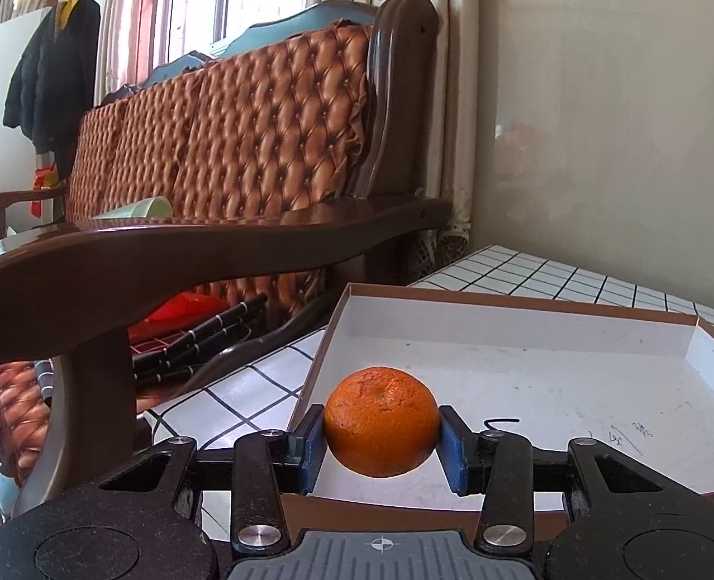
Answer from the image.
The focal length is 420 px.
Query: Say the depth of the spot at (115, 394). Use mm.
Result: ~295 mm.
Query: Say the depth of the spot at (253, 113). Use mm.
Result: ~675 mm.
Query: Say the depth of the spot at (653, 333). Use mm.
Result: ~301 mm.
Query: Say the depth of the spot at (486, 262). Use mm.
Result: ~547 mm.
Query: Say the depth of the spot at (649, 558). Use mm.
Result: ~42 mm.
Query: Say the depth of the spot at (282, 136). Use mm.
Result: ~623 mm.
